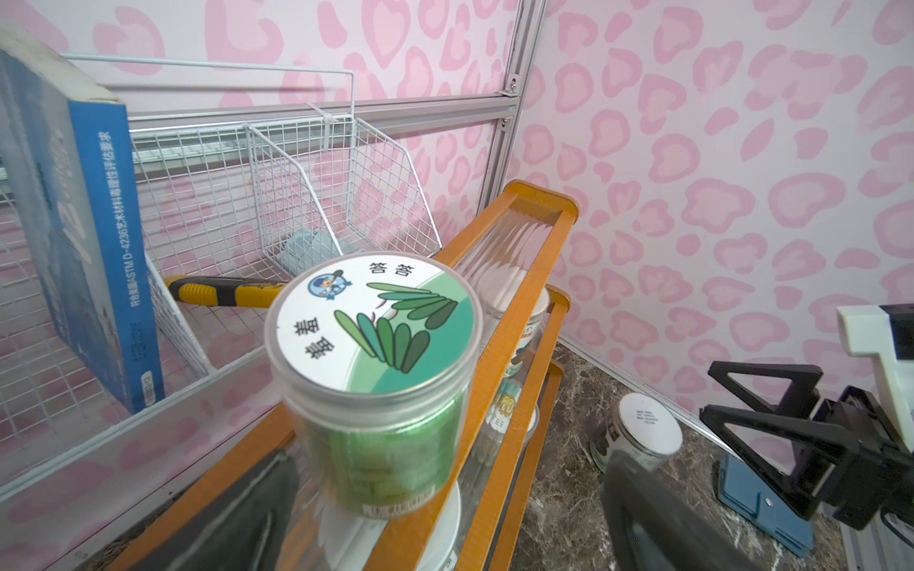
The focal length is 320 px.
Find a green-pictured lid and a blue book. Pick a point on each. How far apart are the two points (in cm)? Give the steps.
Green-pictured lid: at (376, 318), depth ≈ 12.1 cm
Blue book: at (77, 181), depth ≈ 13.4 cm
Offset across the image ≈ 13.9 cm
Depth offset = 13.4 - 12.1 = 1.3 cm
Straight-line distance = √(offset across the image² + depth offset²) = √(13.9² + 1.3²) = 14.0 cm
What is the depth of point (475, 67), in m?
0.518
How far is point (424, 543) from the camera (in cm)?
14.5
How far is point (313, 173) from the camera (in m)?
0.366
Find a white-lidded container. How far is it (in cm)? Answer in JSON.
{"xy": [642, 433], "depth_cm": 42.6}
